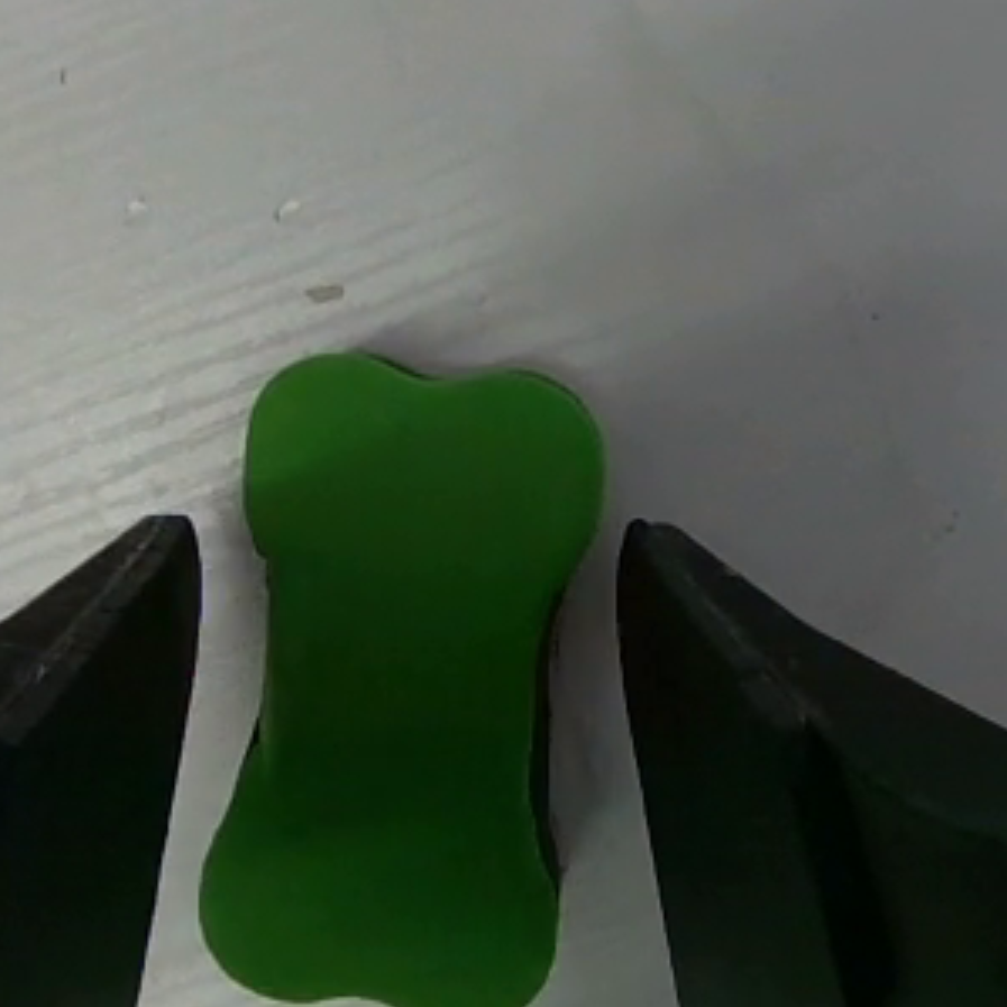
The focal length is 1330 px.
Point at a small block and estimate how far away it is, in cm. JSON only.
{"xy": [402, 739], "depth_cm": 14.1}
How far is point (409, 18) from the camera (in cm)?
15.7
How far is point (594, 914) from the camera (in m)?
0.158
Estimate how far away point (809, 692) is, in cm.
9.1
